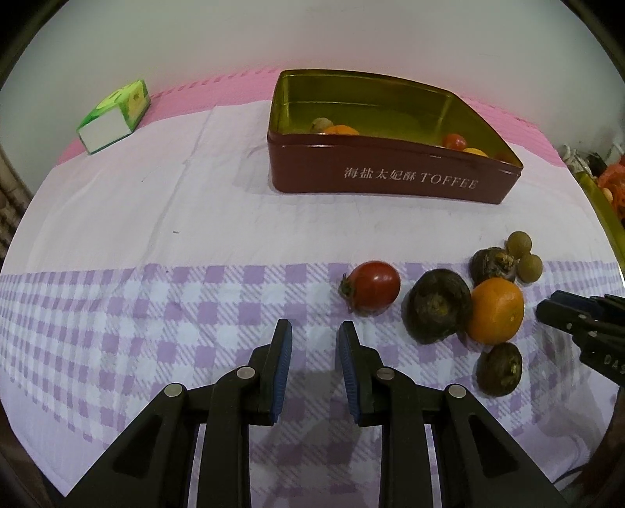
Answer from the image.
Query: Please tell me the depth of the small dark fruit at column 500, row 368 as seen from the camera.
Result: Roughly 98 mm from the viewpoint.
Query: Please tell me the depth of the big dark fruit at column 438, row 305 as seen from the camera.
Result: Roughly 115 mm from the viewpoint.
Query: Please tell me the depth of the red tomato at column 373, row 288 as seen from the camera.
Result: Roughly 120 mm from the viewpoint.
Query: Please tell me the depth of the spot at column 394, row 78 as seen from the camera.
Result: Roughly 228 mm from the viewpoint.
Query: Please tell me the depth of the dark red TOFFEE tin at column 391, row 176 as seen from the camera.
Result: Roughly 165 mm from the viewpoint.
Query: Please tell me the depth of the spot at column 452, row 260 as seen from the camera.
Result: Roughly 154 mm from the viewpoint.
